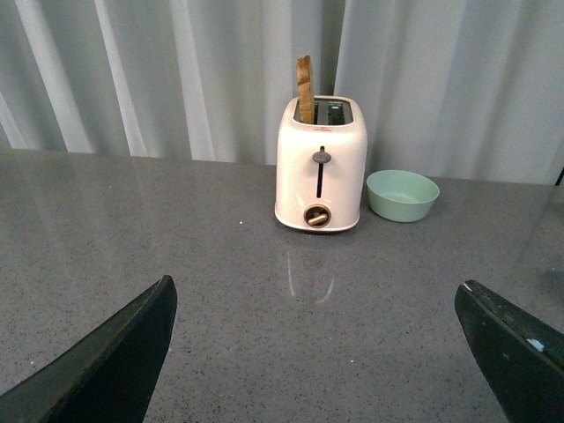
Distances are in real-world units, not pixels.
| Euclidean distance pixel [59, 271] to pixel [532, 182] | 85.7 centimeters |
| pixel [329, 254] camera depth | 51.0 centimeters |
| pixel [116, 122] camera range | 78.1 centimeters |
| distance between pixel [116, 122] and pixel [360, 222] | 58.1 centimeters |
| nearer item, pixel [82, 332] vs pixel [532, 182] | Pixel [82, 332] |
